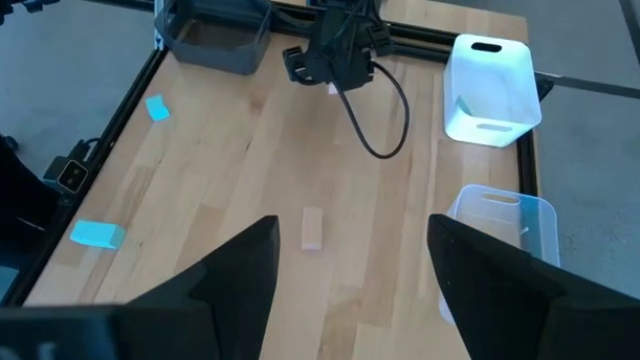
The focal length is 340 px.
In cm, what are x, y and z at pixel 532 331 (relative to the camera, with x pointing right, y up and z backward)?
(3.9, -2.8, -6.1)

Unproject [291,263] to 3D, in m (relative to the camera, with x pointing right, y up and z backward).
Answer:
(-0.043, -0.128, -0.521)

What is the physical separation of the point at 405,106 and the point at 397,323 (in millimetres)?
385

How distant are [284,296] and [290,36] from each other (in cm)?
53.6

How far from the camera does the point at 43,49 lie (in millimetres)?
1716

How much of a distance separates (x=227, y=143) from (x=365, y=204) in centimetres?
26.7

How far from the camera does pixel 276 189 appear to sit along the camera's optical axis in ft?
1.89

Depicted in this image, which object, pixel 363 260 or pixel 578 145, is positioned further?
pixel 578 145

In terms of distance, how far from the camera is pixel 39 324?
34 mm

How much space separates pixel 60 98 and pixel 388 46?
67.00 inches

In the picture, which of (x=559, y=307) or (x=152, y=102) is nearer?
(x=559, y=307)

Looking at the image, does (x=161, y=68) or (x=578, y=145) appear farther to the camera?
(x=578, y=145)

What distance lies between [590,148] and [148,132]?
1905mm

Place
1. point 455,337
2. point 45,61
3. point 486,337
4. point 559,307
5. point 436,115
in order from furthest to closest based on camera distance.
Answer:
1. point 45,61
2. point 436,115
3. point 455,337
4. point 486,337
5. point 559,307

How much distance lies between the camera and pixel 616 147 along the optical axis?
5.300ft

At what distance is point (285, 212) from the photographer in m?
0.56

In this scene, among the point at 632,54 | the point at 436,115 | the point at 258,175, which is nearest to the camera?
the point at 258,175

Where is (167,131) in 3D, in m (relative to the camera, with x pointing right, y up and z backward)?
(-0.280, 0.089, -0.620)

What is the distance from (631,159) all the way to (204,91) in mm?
1948

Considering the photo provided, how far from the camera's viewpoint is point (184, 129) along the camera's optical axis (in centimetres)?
62.3

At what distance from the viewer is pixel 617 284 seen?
1330 millimetres

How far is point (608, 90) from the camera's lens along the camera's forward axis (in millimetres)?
1773

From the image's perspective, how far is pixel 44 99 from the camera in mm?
1582
